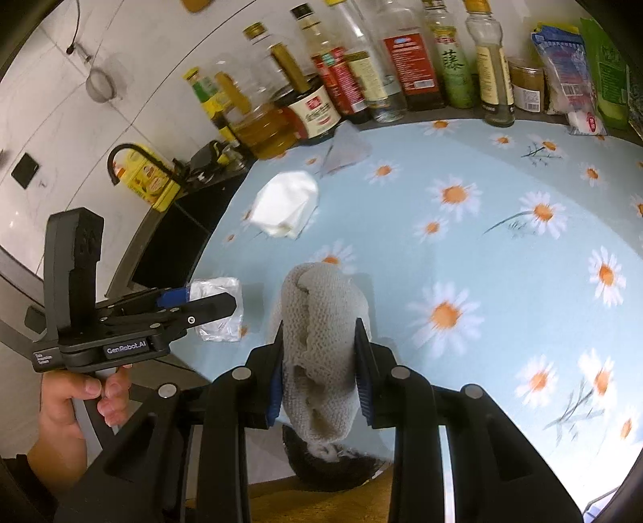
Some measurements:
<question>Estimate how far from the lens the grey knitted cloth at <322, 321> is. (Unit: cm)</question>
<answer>Roughly 8.8 cm.</answer>
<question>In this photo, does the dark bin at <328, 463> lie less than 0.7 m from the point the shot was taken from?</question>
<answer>Yes.</answer>
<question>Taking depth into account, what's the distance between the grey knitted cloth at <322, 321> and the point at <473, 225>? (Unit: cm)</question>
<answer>Roughly 20.0 cm.</answer>
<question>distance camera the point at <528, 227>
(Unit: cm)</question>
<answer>Roughly 17.2 cm.</answer>
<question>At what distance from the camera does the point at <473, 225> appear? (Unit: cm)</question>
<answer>Roughly 20.5 cm.</answer>
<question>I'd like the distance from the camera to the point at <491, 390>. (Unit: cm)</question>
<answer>Roughly 13.4 cm.</answer>
